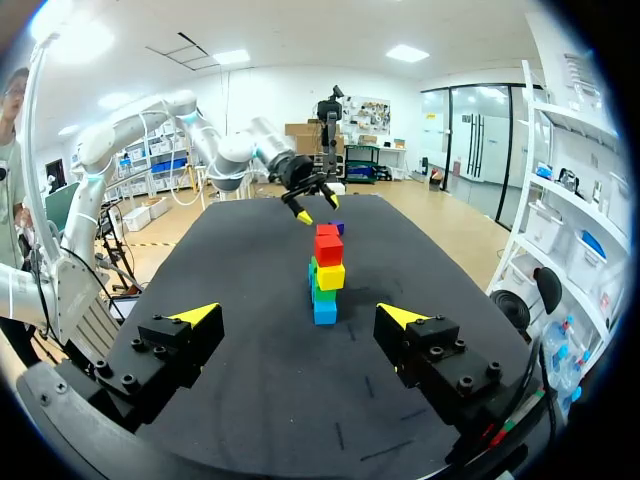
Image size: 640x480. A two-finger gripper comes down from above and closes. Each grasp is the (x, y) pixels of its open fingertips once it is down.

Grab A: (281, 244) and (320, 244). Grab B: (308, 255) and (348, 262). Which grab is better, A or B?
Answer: B

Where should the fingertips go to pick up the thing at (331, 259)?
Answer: [[308, 259], [347, 259]]

